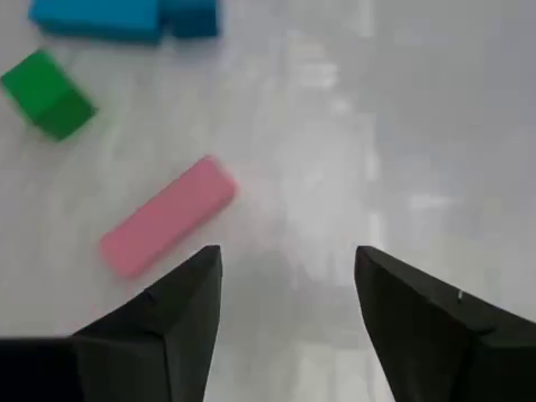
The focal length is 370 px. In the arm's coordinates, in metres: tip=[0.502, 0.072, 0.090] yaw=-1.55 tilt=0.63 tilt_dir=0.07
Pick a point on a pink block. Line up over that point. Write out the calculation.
Pink block: pixel (198, 194)
Spot straight below the gripper: (276, 281)
Gap right in the picture ~ -0.040 m
Gap up in the picture ~ 0.043 m
Picture right, in the arm's axes = (cos(yaw), sin(yaw)) = (cos(-1.55), sin(-1.55)) = (0.021, -1.000)
Picture up, in the arm's axes = (-sin(yaw), cos(yaw)) = (1.000, 0.021)
Move = gap right * picture right + gap up * picture up = -0.040 * (0.021, -1.000) + 0.043 * (1.000, 0.021) = (0.042, 0.041) m
Target = tip + move = (0.502, 0.072) + (0.042, 0.041) = (0.544, 0.113) m
Length of the move = sqrt(0.042**2 + 0.041**2) = 0.059 m
Lined up to begin with (within 0.02 m)? 0.059 >= 0.02, so no
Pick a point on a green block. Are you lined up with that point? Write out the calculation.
Green block: pixel (56, 107)
Spot straight below the gripper: (276, 281)
Gap right in the picture ~ -0.111 m
Gap up in the picture ~ 0.083 m
Picture right, in the arm's axes = (cos(yaw), sin(yaw)) = (cos(-1.55), sin(-1.55)) = (0.021, -1.000)
Picture up, in the arm's axes = (-sin(yaw), cos(yaw)) = (1.000, 0.021)
Move = gap right * picture right + gap up * picture up = -0.111 * (0.021, -1.000) + 0.083 * (1.000, 0.021) = (0.081, 0.113) m
Target = tip + move = (0.502, 0.072) + (0.081, 0.113) = (0.583, 0.185) m
Length of the move = sqrt(0.081**2 + 0.113**2) = 0.139 m
Lined up (within 0.02 m)? 0.139 >= 0.02, so no
